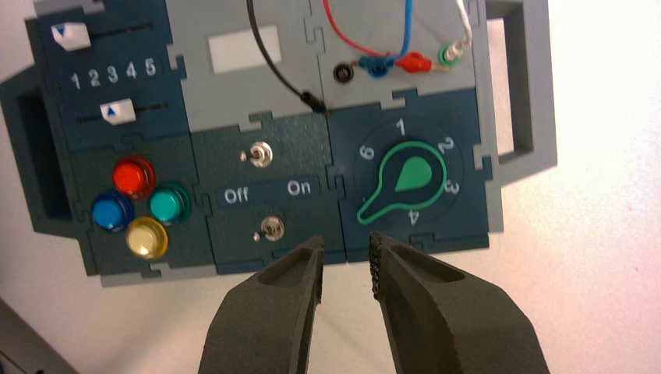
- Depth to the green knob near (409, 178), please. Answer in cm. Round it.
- 21 centimeters
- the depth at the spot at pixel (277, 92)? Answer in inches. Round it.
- 9 inches
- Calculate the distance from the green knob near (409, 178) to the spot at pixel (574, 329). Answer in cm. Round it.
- 26 centimeters
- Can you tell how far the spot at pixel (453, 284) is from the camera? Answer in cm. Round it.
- 9 centimeters
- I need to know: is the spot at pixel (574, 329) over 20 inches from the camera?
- Nope
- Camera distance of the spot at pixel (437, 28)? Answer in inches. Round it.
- 8 inches
